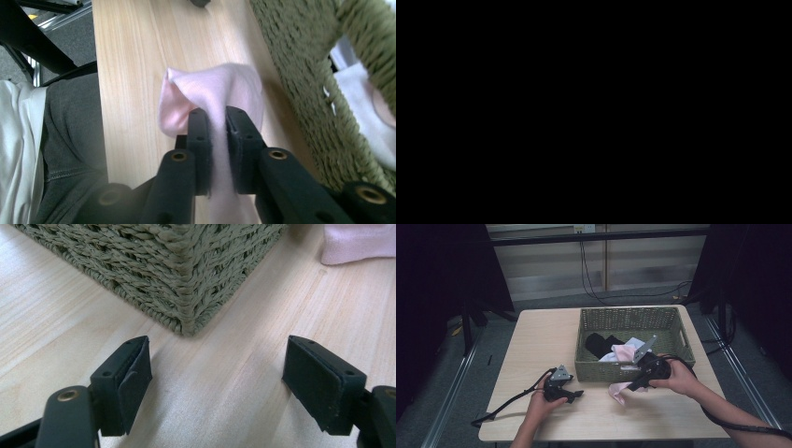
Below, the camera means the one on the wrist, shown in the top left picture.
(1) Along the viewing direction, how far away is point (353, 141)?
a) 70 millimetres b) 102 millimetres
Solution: b
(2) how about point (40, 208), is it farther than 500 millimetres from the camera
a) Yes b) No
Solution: b
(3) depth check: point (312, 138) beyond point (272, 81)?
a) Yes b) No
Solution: b
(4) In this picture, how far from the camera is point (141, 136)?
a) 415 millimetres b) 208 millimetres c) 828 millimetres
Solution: b
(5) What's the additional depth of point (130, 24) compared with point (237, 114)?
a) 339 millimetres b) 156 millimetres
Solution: b
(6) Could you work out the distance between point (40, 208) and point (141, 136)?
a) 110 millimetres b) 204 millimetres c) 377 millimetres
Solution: b
